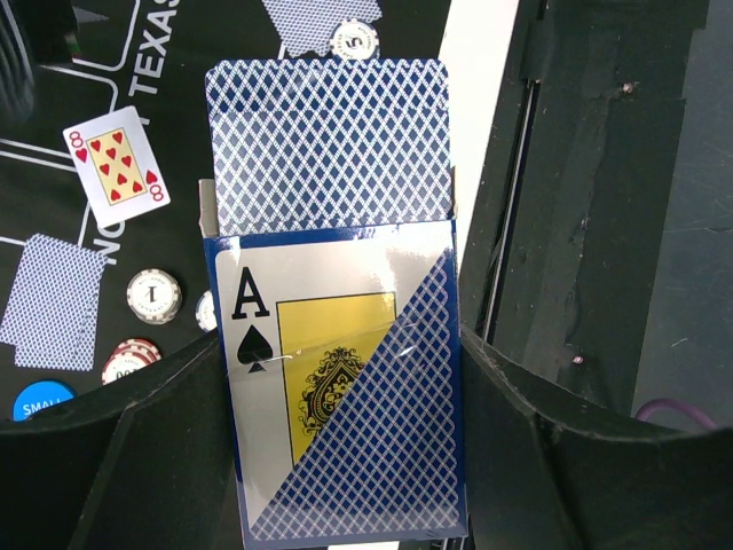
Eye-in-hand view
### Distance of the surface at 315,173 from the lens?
11.8 centimetres

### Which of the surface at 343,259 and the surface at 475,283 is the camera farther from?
The surface at 475,283

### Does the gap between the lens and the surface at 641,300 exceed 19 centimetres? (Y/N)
Y

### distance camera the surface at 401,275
11.9 centimetres

